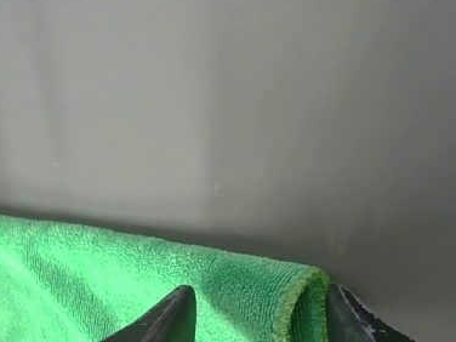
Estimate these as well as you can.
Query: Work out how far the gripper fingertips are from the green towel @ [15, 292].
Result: approx. 173 mm
